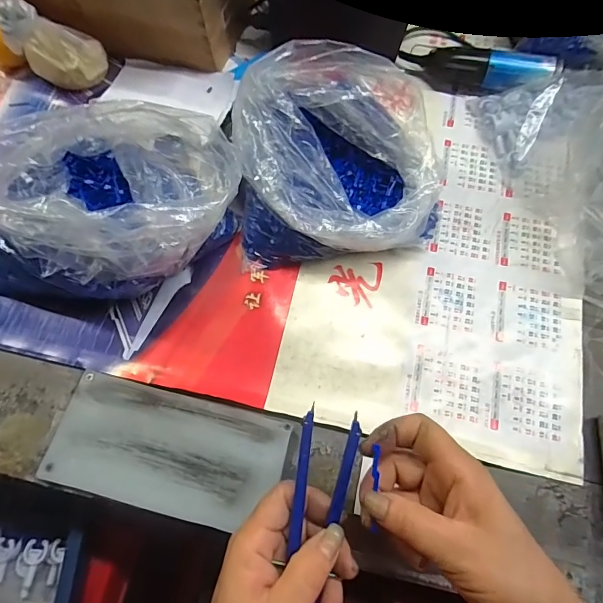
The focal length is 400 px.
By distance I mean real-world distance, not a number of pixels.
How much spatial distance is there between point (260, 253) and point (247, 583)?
0.27 metres

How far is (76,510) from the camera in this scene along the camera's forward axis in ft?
1.40

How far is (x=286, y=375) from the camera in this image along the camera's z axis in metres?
0.37

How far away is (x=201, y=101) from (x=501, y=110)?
1.128ft

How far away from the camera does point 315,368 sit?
14.68 inches

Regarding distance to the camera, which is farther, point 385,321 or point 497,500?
point 385,321

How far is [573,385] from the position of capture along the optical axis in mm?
365

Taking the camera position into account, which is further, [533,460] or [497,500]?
[533,460]

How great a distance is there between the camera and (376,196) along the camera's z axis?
425 mm

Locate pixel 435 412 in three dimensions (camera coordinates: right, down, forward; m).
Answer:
(0.118, 0.098, 0.357)

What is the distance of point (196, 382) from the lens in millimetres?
366

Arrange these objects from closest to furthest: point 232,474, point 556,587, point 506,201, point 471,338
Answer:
point 556,587
point 232,474
point 471,338
point 506,201

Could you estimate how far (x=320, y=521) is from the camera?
25.8 cm

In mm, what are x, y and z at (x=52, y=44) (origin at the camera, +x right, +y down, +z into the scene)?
(-272, -282, 442)

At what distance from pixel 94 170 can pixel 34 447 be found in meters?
0.27

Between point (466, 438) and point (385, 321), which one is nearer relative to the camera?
point (466, 438)

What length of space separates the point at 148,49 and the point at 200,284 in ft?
1.05

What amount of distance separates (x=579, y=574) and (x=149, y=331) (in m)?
0.41

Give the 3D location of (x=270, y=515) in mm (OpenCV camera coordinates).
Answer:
(-19, 133, 251)

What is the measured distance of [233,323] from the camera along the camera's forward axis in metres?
0.39

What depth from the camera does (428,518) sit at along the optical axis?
0.731 feet

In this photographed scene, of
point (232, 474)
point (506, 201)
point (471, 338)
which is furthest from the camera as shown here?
point (506, 201)

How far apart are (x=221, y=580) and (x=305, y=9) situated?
1.882 ft
